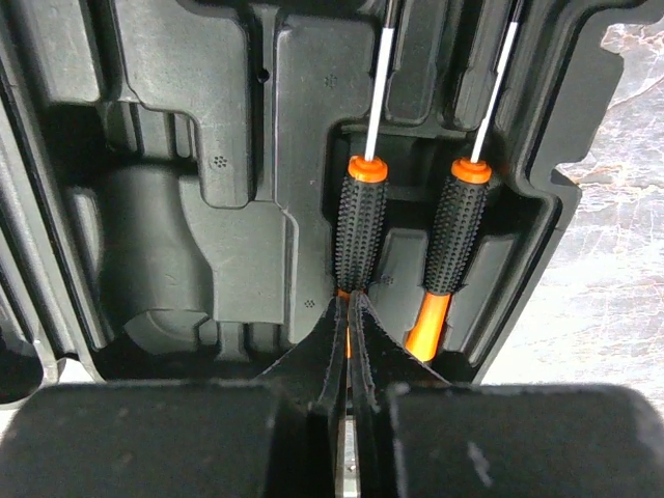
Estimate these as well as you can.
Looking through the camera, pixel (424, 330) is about 6.2 inches away.
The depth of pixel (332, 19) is 4.0 inches.
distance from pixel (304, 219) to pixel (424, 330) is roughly 2.4 inches
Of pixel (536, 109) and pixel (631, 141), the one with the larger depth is pixel (631, 141).
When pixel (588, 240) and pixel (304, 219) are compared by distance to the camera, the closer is pixel (304, 219).
